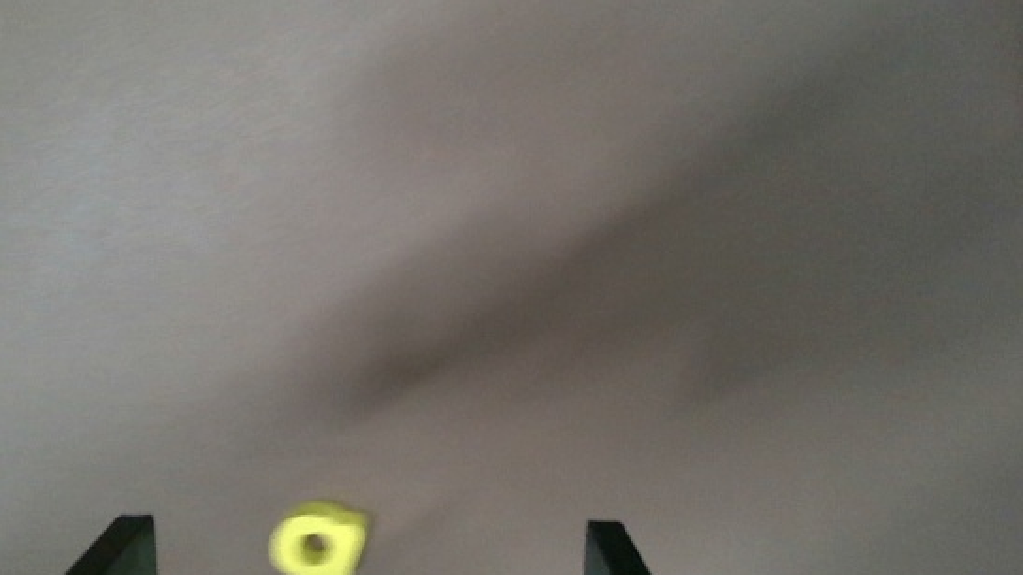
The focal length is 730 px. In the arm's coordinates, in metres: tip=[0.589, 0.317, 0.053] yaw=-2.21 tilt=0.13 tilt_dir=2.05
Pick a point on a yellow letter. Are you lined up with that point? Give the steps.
Yellow letter: pixel (321, 542)
Going straight down, the gripper lands at: (398, 423)
Gap right in the picture ≈ -0.025 m
Gap up in the picture ≈ -0.041 m
Picture right, in the arm's axes = (cos(yaw), sin(yaw)) = (cos(-2.21), sin(-2.21)) = (-0.597, -0.803)
Picture up, in the arm's axes = (-sin(yaw), cos(yaw)) = (0.803, -0.597)
Move = gap right × picture right + gap up × picture up = -0.025 × (-0.597, -0.803) + (-0.041) × (0.803, -0.597) = (-0.018, 0.045) m
New position = tip + move = (0.589, 0.317) + (-0.018, 0.045) = (0.571, 0.362) m
Length of the move = √((-0.018)² + 0.045²) = 0.048 m
Lined up (within 0.02 m)? 0.048 ≥ 0.02, so no
